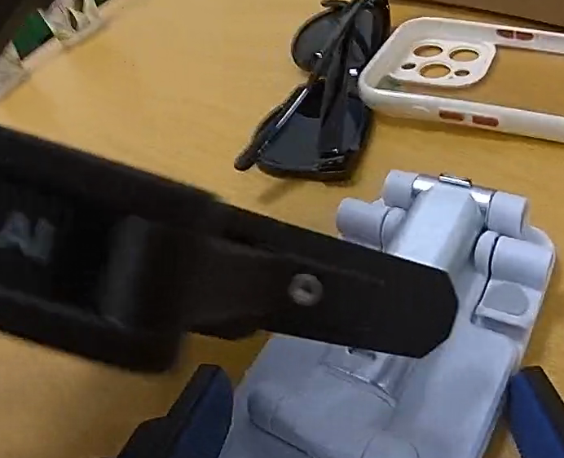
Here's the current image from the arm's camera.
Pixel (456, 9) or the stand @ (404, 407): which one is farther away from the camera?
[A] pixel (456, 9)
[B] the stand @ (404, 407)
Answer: [A]
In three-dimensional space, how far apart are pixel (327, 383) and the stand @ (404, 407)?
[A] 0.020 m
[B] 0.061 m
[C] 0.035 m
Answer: [A]
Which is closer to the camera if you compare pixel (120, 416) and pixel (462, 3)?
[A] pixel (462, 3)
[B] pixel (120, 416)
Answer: [B]
